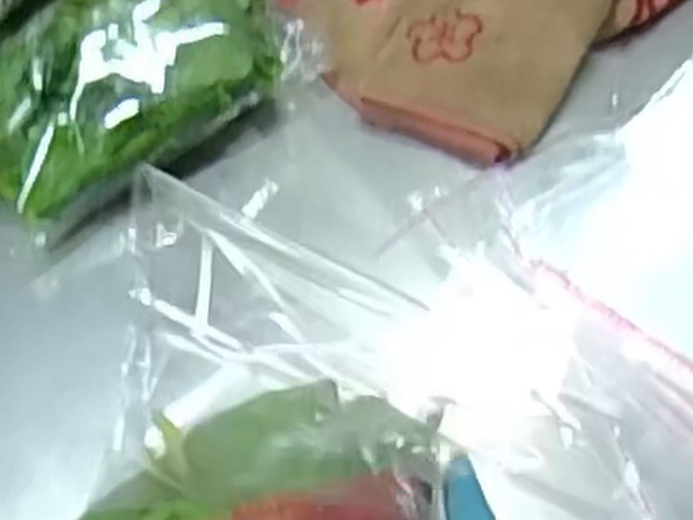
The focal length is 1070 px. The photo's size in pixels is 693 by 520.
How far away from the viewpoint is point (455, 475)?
44.6 cm

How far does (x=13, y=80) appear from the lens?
577 millimetres

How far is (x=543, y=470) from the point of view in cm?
49.5

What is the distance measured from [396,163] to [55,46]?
0.20 meters

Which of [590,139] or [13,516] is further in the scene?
[590,139]

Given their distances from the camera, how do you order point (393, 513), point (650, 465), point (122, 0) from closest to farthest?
point (393, 513)
point (650, 465)
point (122, 0)

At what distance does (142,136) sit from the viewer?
0.58m

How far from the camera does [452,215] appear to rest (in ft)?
1.89

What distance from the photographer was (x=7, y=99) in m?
0.58

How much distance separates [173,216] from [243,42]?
140 millimetres

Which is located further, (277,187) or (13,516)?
(277,187)

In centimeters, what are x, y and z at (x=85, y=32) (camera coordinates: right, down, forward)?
(-13.9, -12.2, 57.9)

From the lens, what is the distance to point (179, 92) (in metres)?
0.58

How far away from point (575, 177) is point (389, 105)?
0.372 ft

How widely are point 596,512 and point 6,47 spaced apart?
1.256 feet

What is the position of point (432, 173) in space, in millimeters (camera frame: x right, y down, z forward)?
(48, -49, 600)

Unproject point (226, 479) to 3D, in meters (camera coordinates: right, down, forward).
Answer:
(-0.042, 0.077, 0.380)

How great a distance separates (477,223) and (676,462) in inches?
6.38

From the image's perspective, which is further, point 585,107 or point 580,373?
point 585,107

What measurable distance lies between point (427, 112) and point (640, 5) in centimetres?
15.3

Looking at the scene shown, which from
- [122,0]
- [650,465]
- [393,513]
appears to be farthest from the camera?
[122,0]

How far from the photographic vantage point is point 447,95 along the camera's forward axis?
603 millimetres

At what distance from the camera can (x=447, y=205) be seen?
1.908ft
